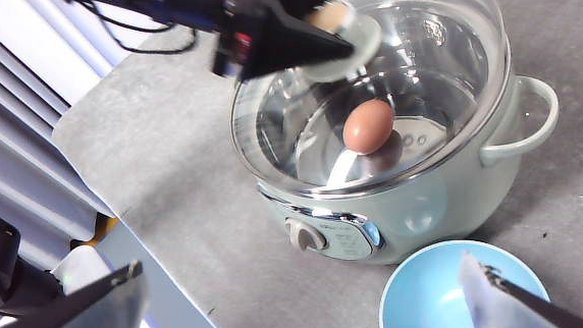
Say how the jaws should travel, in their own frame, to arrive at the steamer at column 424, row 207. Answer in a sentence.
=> The gripper should go 8.8 centimeters right, 6.9 centimeters down and 20.2 centimeters forward.
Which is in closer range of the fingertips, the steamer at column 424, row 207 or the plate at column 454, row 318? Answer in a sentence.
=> The hand is nearer to either the steamer at column 424, row 207 or the plate at column 454, row 318, and that one is the steamer.
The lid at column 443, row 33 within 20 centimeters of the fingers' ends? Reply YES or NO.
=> NO
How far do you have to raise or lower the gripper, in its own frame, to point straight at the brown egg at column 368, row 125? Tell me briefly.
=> It's 3.0 centimeters down.
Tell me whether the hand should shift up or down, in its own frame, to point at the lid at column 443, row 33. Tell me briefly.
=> It's up in the gripper's frame.
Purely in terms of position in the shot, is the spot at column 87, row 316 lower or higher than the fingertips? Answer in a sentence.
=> In the shot, the spot at column 87, row 316 appears lower than the fingertips.
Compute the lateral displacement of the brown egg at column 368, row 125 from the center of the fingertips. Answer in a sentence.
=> The sideways correction needed to align the end effector with the brown egg at column 368, row 125 is 5.6 centimeters right.
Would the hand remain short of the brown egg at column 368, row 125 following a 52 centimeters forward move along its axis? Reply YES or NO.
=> NO
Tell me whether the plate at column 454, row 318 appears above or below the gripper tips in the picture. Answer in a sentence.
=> The plate at column 454, row 318 appears below the gripper tips in the picture.
